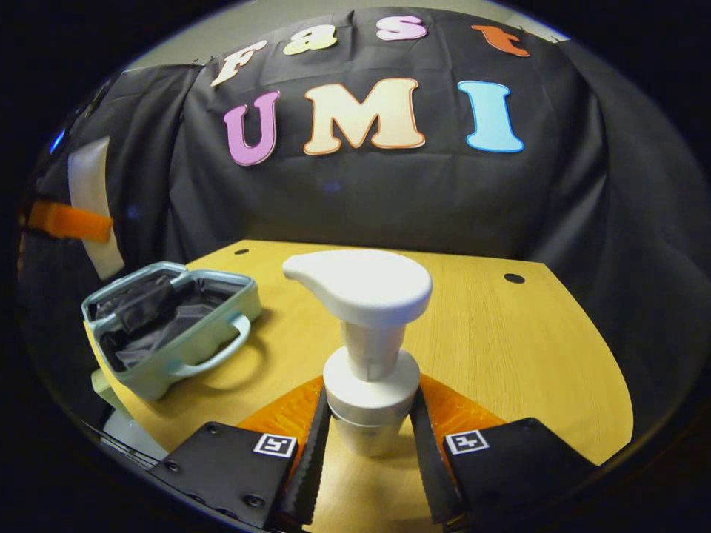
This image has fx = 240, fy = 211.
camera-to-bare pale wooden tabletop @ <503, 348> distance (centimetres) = 30.5
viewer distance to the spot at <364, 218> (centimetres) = 74.4
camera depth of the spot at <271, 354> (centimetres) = 33.3
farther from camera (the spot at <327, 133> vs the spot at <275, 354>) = spot at <327, 133>
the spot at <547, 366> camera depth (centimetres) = 24.2
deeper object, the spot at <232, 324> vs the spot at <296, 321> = spot at <296, 321>
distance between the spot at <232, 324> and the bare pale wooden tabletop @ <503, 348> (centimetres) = 44.0
